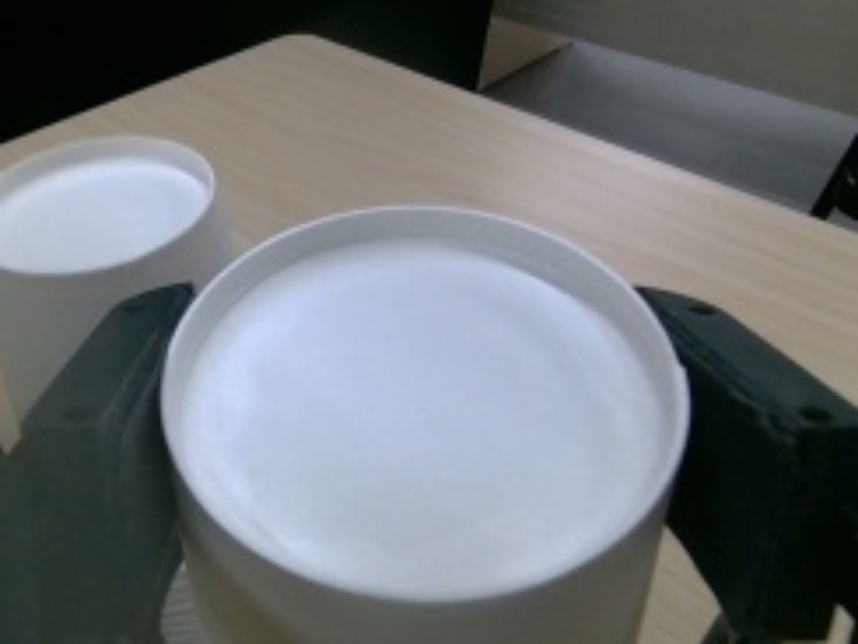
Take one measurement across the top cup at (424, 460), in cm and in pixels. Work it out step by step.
Real size ≈ 4.9 cm
Endpoints: (173, 460), (681, 460)
Size in the image = 681 - 173 = 508 px
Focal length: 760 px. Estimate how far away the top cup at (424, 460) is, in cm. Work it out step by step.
Depth = focal length × real size / size in the image = 760 × 4.9 / 508 = 7.3 cm
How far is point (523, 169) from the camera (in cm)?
45.4
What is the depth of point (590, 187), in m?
0.436
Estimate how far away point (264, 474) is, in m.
0.076
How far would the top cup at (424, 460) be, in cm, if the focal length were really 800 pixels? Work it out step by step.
Depth = focal length × real size / size in the image = 800 × 4.9 / 508 = 7.7 cm
